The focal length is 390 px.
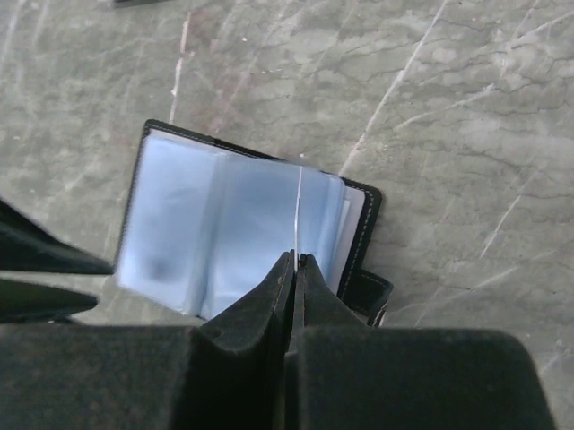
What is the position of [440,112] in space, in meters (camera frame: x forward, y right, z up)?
(0.175, 0.071, 0.048)

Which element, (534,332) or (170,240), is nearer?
(534,332)

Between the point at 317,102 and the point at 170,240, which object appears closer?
the point at 317,102

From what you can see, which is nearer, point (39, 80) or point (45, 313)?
point (45, 313)

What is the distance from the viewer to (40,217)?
30.3 centimetres

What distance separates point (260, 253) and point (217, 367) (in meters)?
0.17

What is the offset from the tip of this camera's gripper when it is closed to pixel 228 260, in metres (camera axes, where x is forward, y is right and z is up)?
(0.069, -0.037, -0.007)

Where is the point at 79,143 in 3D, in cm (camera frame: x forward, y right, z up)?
(28.2, -14.5, 5.0)

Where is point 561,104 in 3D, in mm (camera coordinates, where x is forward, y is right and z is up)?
(154, 115, 46)

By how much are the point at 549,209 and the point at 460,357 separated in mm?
160

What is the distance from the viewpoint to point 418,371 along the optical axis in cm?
3.0

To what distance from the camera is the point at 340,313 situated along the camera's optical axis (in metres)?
0.09

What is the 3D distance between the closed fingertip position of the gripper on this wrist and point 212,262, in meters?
0.09

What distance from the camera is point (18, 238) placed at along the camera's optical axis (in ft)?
0.51

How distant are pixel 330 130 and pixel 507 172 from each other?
86mm

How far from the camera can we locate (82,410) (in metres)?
0.03

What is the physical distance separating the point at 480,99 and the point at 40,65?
304 millimetres

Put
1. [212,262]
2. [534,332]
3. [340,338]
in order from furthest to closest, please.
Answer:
[212,262] > [534,332] > [340,338]

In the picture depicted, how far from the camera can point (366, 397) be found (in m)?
0.03

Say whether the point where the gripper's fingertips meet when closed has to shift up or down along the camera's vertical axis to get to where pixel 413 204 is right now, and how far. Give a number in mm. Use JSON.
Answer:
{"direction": "up", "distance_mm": 23}

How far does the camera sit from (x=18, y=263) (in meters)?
0.16

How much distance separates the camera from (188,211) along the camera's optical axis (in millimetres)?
230

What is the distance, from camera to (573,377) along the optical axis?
0.15 meters

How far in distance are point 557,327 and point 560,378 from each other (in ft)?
0.07

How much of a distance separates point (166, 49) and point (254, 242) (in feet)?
0.44

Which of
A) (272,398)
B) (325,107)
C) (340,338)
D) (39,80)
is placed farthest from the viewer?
(39,80)

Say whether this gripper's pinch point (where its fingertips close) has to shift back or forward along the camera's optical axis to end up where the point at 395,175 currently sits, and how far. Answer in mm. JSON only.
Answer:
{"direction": "forward", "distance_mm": 36}
